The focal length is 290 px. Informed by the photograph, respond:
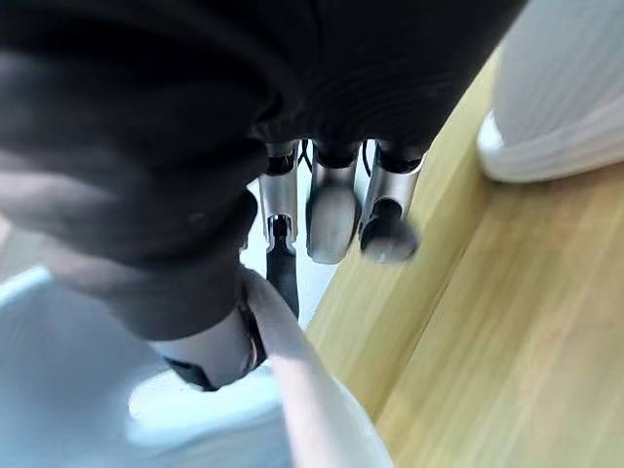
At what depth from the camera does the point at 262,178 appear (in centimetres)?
11.3

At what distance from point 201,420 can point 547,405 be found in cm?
14.0

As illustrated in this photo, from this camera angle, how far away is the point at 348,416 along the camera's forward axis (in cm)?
6.9

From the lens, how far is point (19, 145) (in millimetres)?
37

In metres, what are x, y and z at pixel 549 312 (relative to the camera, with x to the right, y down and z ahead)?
(0.117, 0.032, 0.140)

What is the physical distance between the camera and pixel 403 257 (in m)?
0.104

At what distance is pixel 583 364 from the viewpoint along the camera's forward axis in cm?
11.8

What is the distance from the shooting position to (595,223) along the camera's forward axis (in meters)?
0.140

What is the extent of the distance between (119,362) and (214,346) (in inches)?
2.66

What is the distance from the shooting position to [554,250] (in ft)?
0.503

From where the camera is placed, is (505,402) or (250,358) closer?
(250,358)

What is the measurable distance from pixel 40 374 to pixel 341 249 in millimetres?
119

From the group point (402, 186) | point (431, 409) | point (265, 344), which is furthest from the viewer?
point (431, 409)

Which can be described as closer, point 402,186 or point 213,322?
point 213,322

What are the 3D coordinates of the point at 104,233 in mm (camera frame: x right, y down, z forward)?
(-31, -2, 46)

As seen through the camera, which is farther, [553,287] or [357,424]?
[553,287]

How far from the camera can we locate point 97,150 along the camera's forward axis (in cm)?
3.9

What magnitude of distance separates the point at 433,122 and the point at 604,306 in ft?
0.395

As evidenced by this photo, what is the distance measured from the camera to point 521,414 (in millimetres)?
129

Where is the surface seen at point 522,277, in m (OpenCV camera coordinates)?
(0.120, 0.017, 0.162)

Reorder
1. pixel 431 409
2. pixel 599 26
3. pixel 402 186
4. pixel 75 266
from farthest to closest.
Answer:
1. pixel 431 409
2. pixel 599 26
3. pixel 402 186
4. pixel 75 266

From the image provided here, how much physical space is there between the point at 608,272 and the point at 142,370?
201mm
